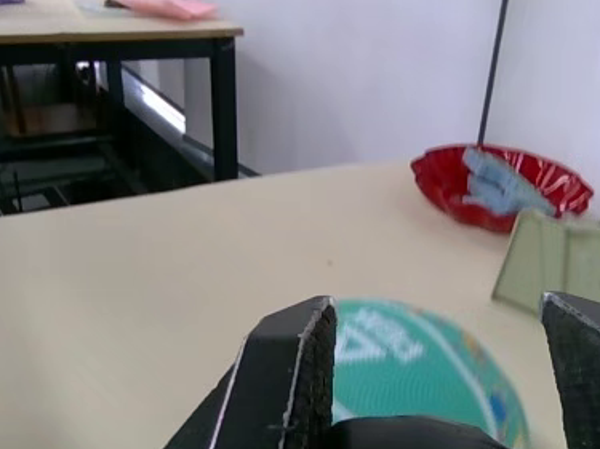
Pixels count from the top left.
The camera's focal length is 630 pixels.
1. In terms of distance to the camera, which is greater: the spot at pixel <543, 221> or the spot at pixel <469, 210>?
The spot at pixel <469, 210>
2. whats closer to the camera the spot at pixel <61, 350> or the spot at pixel <304, 325>
The spot at pixel <304, 325>
3. how far away is the spot at pixel <479, 347> from the camera in this shot
No need to be exact.
Around 0.31 meters
4. Depth reading at the spot at pixel <527, 259>? No need to be exact.
Around 0.56 meters
5. Report the depth value at the spot at pixel <280, 413>. No need to be exact.
Around 0.06 meters
